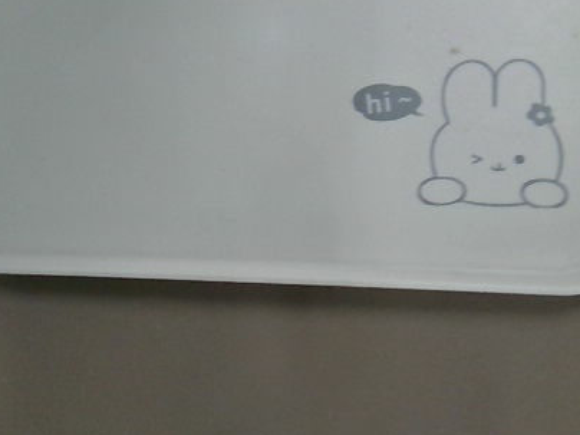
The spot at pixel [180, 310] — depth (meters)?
0.277 m.

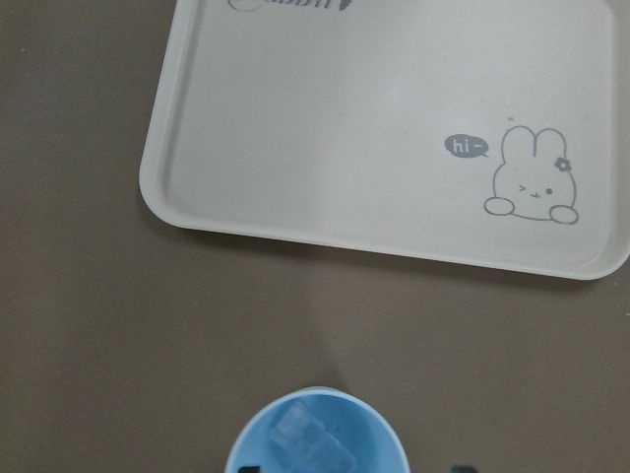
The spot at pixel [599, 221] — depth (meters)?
0.289 m.

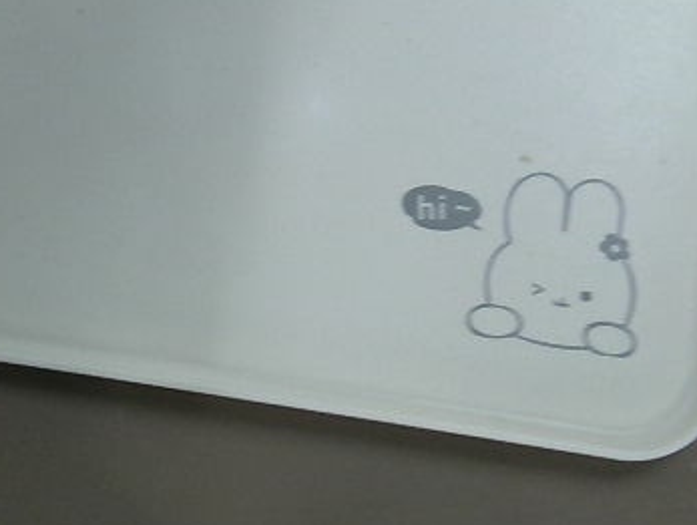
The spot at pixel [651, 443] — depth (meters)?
0.319 m.

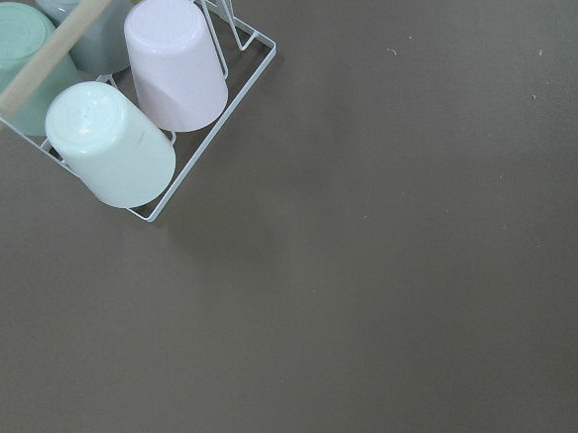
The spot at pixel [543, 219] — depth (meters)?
0.470 m.

